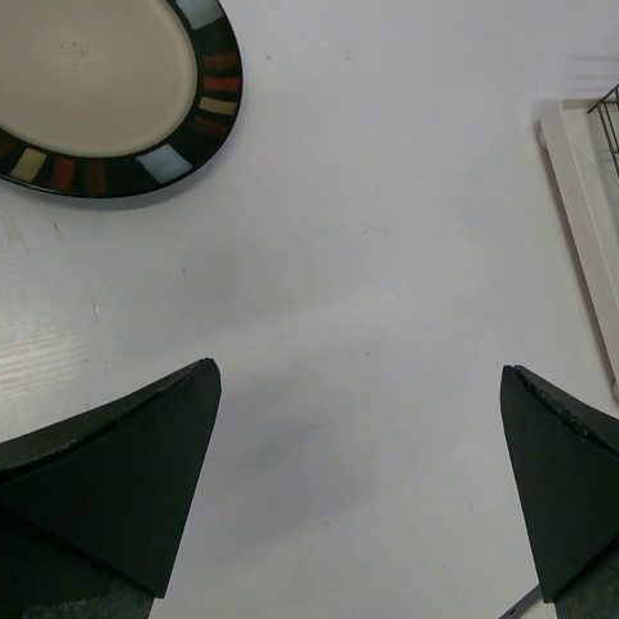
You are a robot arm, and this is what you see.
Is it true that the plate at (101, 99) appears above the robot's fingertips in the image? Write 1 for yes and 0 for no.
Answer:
1
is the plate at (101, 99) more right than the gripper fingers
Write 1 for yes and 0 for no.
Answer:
0
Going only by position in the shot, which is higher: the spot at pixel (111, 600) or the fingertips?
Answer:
the fingertips
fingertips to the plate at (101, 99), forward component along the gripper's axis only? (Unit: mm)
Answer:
255 mm
